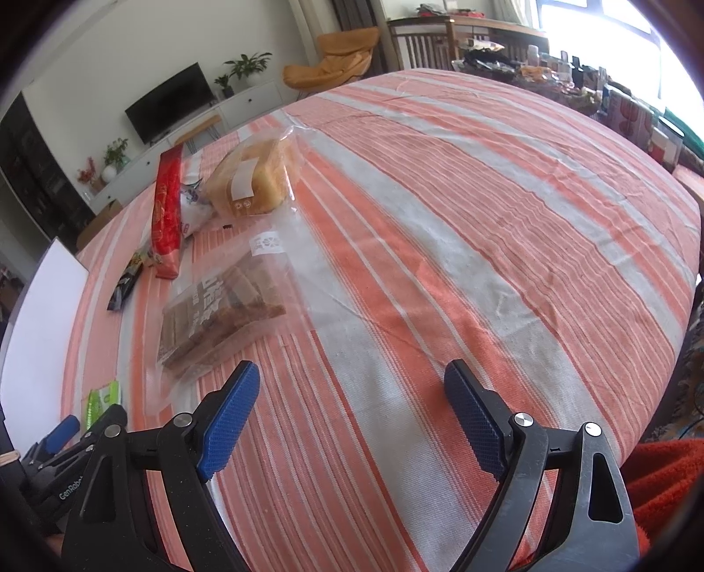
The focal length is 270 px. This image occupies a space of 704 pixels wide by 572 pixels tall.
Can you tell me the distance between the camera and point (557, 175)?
0.578 feet

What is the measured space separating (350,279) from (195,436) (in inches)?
4.85

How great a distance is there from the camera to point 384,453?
4.10 inches

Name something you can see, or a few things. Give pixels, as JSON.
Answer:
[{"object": "green packet", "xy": [104, 398]}]

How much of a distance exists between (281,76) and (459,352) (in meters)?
2.976

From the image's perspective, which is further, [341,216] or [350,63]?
[350,63]

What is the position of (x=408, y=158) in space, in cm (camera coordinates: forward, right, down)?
(23.2, 5.7, -12.7)

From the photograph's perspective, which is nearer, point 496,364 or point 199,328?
point 496,364

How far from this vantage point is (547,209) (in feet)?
0.517

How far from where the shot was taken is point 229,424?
0.263 ft

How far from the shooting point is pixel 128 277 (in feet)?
0.741

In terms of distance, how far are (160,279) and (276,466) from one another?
0.217m

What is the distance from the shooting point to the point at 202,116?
1.917 m

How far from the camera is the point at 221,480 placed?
0.357ft

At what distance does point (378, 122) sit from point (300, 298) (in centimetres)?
27.3

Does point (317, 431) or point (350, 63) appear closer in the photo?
point (317, 431)

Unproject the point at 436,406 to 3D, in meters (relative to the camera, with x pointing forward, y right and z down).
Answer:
(0.110, 0.040, 0.052)

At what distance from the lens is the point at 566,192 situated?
0.163 meters
